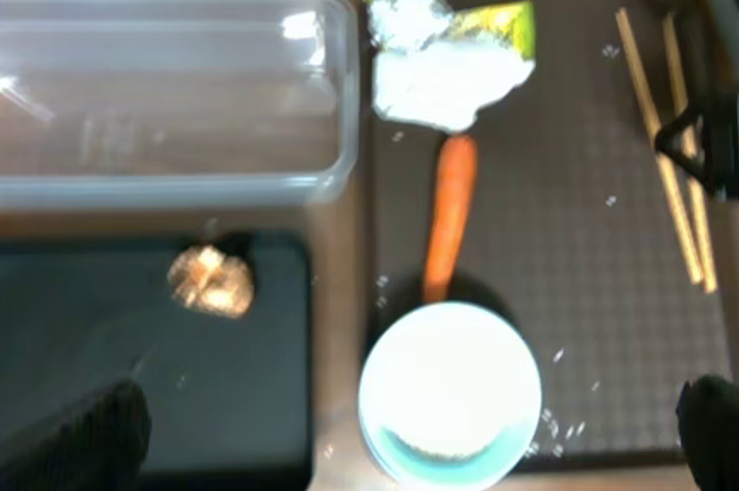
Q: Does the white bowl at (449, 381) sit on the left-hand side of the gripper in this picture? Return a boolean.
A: False
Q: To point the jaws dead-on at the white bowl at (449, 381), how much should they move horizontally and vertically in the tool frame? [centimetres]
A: 2 centimetres to the right, 21 centimetres down.
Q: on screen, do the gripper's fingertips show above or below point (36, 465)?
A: Above.
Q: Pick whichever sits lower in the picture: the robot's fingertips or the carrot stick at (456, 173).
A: The robot's fingertips.
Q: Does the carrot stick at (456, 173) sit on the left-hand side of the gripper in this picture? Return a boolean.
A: False
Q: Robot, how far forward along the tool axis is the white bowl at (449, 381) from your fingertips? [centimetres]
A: 23 centimetres.
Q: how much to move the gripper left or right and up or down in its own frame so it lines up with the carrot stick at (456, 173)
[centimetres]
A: 3 centimetres to the right, 9 centimetres down.
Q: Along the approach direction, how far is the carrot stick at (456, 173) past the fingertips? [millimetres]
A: 319 millimetres.
